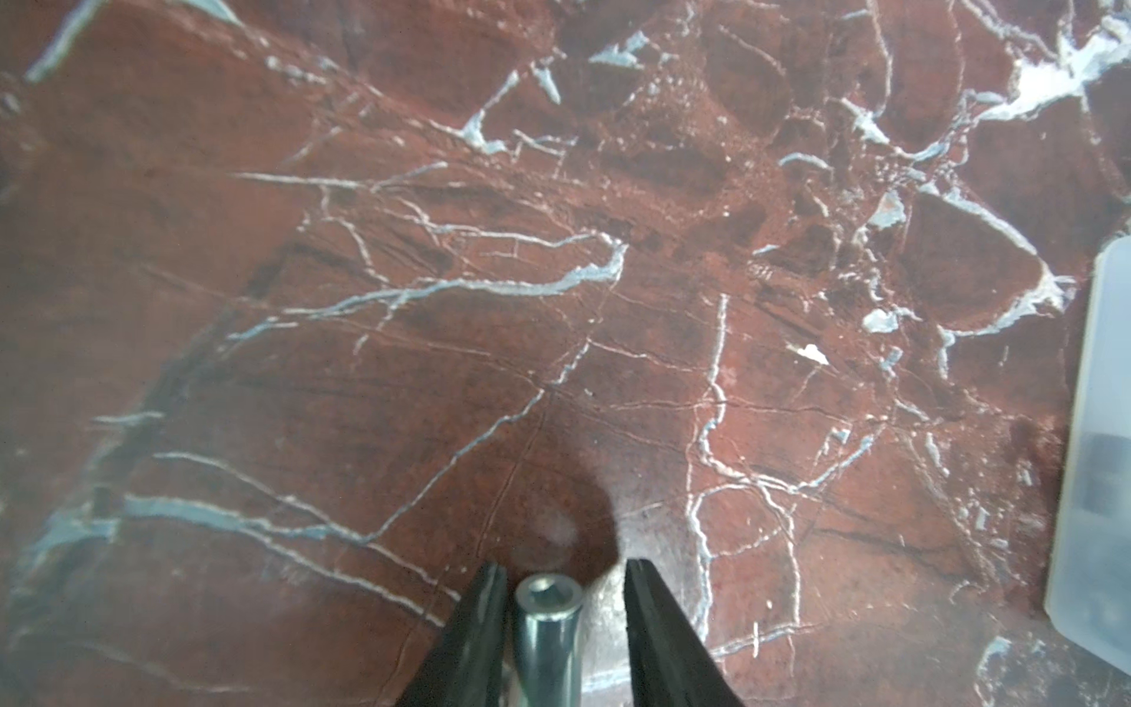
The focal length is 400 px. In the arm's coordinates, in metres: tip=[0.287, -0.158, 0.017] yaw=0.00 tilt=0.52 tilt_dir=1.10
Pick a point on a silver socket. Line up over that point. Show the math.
Silver socket: at (546, 617)
Going straight down, the gripper lands at: (564, 575)
Gap right in the picture ~ -0.006 m
Gap up in the picture ~ -0.004 m
Picture right, in the arm's axes = (cos(yaw), sin(yaw)) = (cos(0.00), sin(0.00)) = (1.000, 0.000)
Picture up, in the arm's axes = (-sin(yaw), cos(yaw)) = (0.000, 1.000)
Move = gap right * picture right + gap up * picture up = -0.006 * (1.000, 0.000) + (-0.004) * (0.000, 1.000) = (-0.006, -0.004) m
Target = tip + move = (0.287, -0.158) + (-0.006, -0.004) = (0.281, -0.162) m
Length of the move = sqrt((-0.006)**2 + (-0.004)**2) = 0.007 m
Lined up before moving (within 0.02 m)? 0.007 < 0.02, so yes
